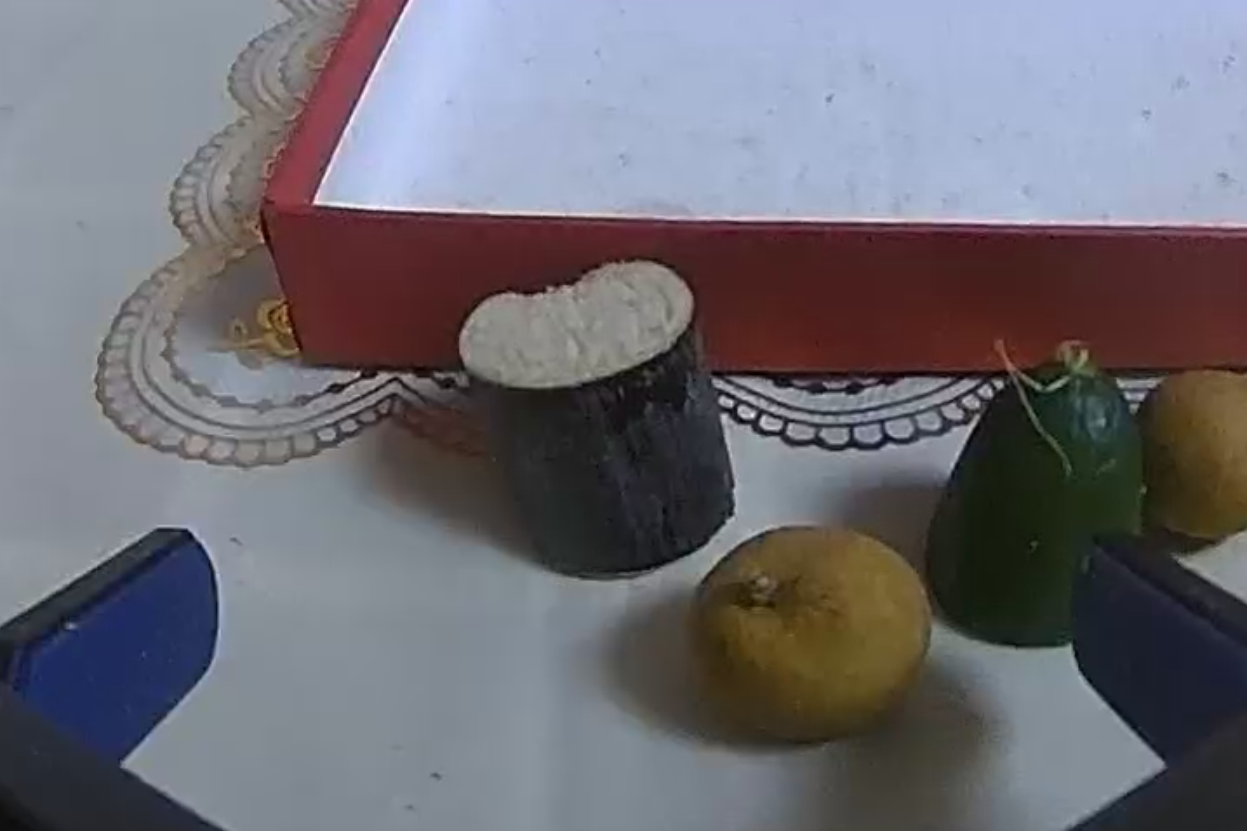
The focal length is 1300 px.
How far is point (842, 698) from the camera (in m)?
0.145
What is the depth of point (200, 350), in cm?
22.3
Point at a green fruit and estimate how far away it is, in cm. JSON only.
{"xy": [1035, 511], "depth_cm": 15.9}
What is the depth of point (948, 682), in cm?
16.2
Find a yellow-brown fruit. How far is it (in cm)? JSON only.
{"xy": [814, 633], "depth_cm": 14.5}
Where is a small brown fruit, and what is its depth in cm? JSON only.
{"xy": [1214, 454], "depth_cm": 17.0}
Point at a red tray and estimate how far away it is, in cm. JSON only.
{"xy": [1032, 289], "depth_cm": 19.9}
